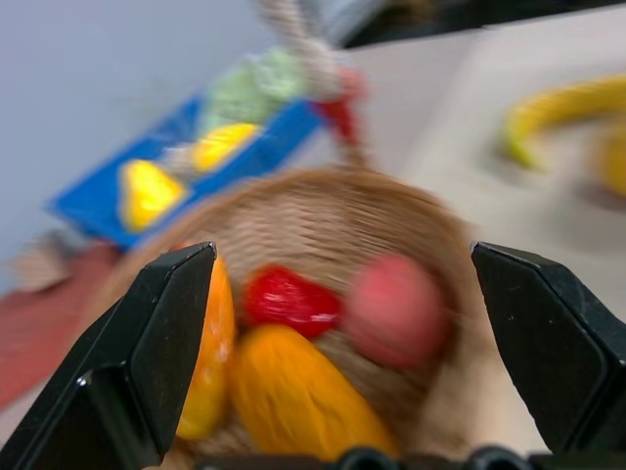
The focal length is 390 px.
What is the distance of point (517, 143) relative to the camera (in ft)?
1.061

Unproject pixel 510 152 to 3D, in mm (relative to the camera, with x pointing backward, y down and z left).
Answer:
(-345, -75, -178)

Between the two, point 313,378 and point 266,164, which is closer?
point 313,378

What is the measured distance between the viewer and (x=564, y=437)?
6.8cm

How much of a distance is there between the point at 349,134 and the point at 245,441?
0.186 meters

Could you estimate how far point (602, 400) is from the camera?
0.062 metres

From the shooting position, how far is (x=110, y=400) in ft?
0.197

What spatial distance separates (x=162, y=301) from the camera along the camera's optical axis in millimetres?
70

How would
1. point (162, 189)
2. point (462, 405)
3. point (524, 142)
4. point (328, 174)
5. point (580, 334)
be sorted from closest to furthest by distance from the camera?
point (580, 334)
point (462, 405)
point (328, 174)
point (524, 142)
point (162, 189)

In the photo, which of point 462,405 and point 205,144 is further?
point 205,144

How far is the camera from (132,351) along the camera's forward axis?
0.199ft

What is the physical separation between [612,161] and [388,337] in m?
0.192

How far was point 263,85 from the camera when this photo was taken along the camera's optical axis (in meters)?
0.485

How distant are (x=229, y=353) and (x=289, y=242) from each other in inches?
3.44

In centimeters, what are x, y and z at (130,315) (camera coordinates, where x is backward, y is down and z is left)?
(-6.7, 1.4, 3.1)

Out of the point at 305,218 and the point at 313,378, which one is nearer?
the point at 313,378

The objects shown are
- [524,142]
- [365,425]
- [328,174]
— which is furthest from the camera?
[524,142]

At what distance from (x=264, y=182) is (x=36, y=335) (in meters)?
0.266

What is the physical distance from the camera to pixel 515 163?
337mm

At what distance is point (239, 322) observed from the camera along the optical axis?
255 mm

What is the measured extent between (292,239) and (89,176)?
14.67 inches

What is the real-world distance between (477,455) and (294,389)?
0.143 meters

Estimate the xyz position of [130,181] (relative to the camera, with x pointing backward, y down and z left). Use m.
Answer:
(-0.419, -0.059, 0.197)
